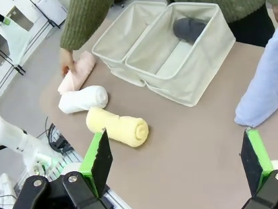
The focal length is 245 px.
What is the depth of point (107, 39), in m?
0.938
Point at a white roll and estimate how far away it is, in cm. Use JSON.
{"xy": [84, 99], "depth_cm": 85.1}
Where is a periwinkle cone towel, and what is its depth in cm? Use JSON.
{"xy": [266, 80], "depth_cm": 52.7}
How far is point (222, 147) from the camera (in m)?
0.589
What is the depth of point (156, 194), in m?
0.589
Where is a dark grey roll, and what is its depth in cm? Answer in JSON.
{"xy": [190, 26], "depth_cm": 80.4}
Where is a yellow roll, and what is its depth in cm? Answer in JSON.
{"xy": [117, 127], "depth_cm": 69.7}
